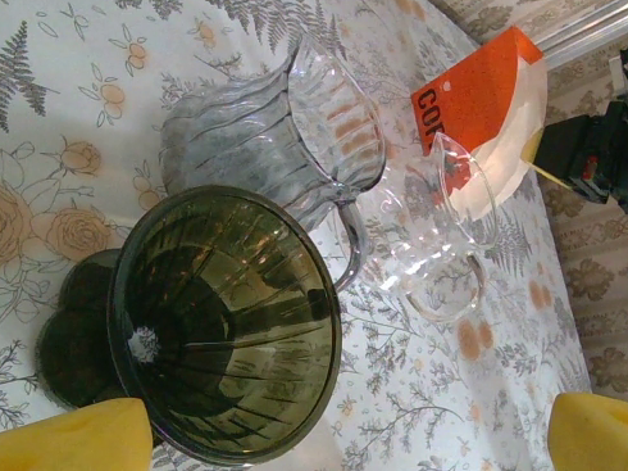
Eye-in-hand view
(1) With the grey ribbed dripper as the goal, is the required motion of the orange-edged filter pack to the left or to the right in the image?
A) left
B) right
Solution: A
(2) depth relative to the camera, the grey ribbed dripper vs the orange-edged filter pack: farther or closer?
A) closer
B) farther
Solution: A
